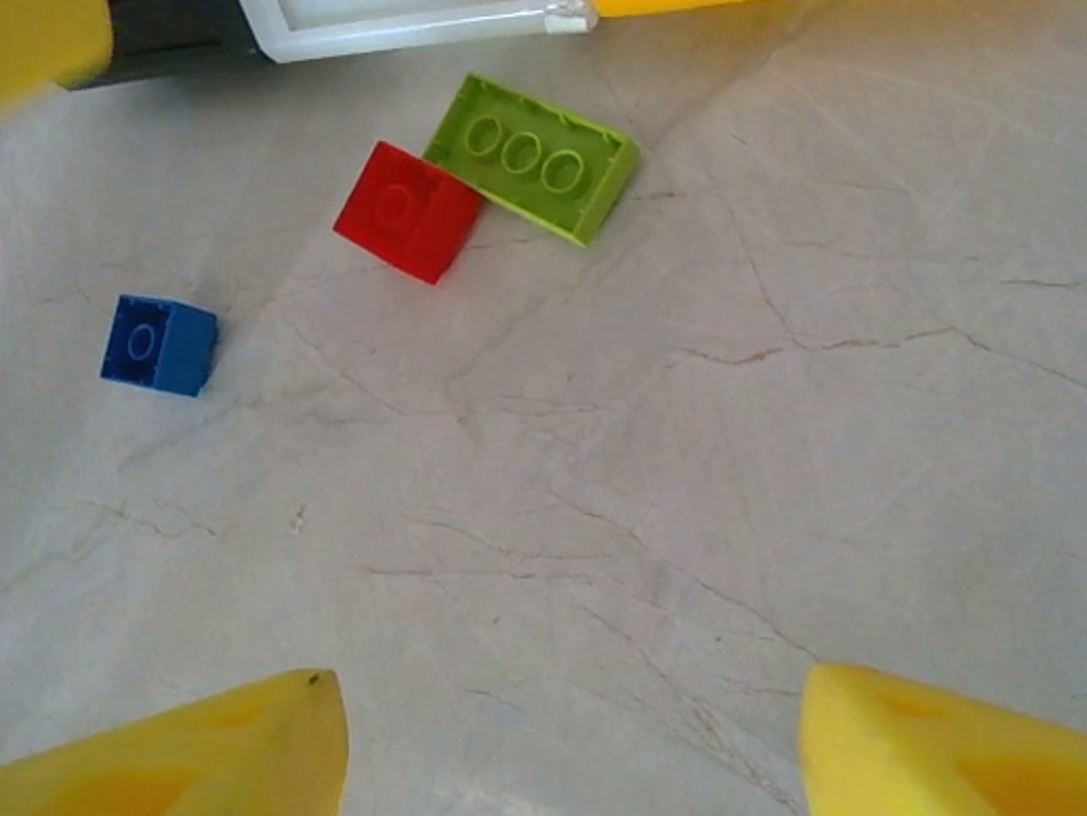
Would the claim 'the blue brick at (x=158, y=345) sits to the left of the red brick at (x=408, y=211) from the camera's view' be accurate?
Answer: yes
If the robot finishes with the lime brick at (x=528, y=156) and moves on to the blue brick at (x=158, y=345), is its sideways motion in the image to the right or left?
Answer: left
